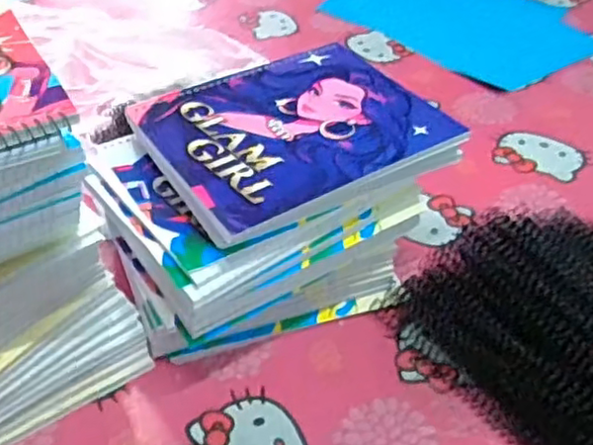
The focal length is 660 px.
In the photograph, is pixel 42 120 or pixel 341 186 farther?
pixel 341 186

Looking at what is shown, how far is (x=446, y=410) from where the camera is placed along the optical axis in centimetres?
49.3

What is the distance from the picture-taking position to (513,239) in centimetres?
52.3

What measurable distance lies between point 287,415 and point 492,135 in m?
0.403

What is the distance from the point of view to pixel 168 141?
443mm

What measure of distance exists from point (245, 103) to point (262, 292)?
13.9 centimetres

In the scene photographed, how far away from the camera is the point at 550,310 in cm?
48.2

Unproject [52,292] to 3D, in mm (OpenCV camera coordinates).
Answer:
(-164, 47, 432)

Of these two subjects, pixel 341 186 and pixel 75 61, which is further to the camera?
pixel 75 61

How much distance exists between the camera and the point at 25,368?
43.3cm

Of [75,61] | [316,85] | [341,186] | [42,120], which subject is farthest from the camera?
[75,61]

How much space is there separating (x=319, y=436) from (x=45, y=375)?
7.51 inches

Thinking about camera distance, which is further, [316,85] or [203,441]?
[316,85]

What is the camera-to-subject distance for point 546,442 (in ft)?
1.523

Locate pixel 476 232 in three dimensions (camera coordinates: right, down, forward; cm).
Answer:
(13.5, 0.6, 53.3)

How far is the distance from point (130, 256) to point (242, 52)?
0.268 metres

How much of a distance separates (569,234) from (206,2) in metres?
0.611

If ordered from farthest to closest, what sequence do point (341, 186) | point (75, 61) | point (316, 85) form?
point (75, 61), point (316, 85), point (341, 186)

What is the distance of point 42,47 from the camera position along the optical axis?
650 millimetres

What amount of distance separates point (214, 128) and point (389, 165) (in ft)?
0.401

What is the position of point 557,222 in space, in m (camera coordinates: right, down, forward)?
(0.202, -0.003, 0.558)

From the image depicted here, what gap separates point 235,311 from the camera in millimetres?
439

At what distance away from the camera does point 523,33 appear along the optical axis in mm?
887
